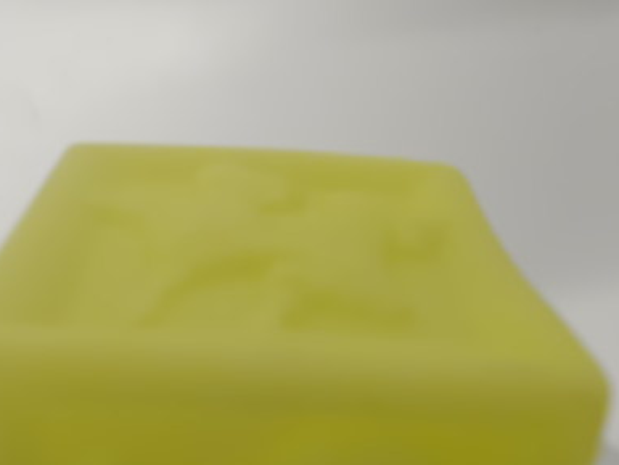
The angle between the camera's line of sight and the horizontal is 67°.
